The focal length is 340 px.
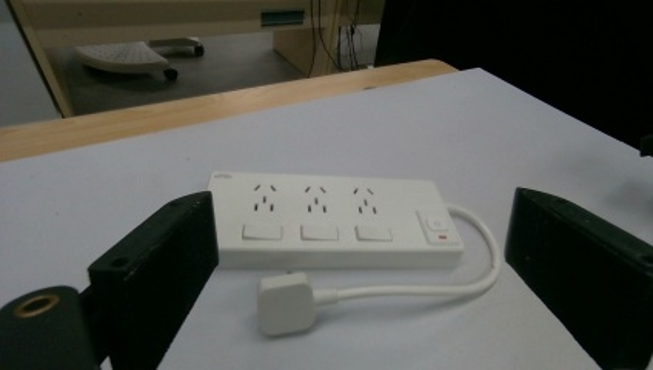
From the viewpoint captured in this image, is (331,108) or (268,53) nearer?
(331,108)

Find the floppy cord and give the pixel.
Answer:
(430, 290)

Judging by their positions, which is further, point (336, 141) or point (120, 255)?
point (336, 141)

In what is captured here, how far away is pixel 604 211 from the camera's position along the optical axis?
373 mm

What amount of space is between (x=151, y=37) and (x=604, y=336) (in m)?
1.497

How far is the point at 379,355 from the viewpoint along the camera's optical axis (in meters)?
0.224

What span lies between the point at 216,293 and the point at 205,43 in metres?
2.167

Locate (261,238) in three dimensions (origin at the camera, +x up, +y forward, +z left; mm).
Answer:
(-39, 249, 49)

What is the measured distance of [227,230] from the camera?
0.825 feet

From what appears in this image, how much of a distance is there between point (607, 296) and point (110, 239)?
0.298 meters

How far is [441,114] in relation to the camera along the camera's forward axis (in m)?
0.489

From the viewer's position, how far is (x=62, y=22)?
1079 mm

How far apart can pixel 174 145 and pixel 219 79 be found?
1.540 meters

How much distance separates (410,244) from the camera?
26.6 centimetres

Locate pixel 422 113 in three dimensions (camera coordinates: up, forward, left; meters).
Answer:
(0.104, 0.483, -0.139)

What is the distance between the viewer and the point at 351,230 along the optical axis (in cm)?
26.9

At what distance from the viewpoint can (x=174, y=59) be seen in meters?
1.858

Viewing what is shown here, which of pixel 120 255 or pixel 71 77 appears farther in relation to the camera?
pixel 71 77
